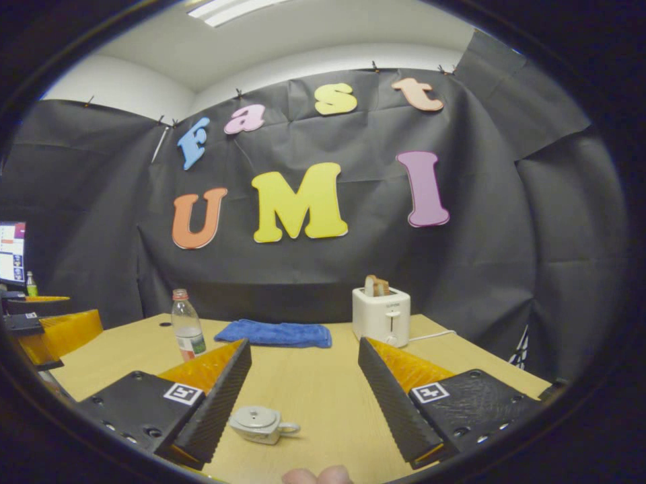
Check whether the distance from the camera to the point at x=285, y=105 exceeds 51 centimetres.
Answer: yes
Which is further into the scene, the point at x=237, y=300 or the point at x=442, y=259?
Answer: The point at x=237, y=300 is farther.
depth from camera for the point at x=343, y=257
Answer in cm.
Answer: It's roughly 71.0 centimetres from the lens.
